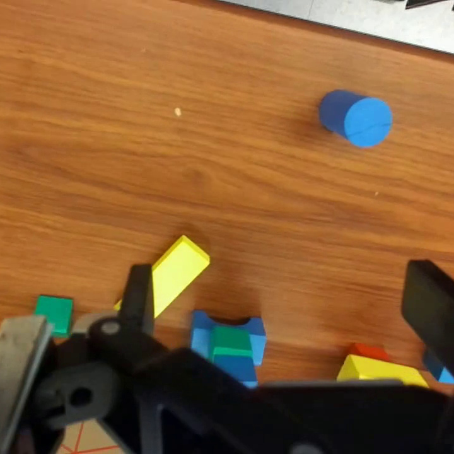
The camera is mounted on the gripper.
**Would the blue cylindrical block make it through a 40 mm-wide passage? Answer yes or no.**
yes

**Depth to the blue cylindrical block, please. (Unit: mm)**
289 mm

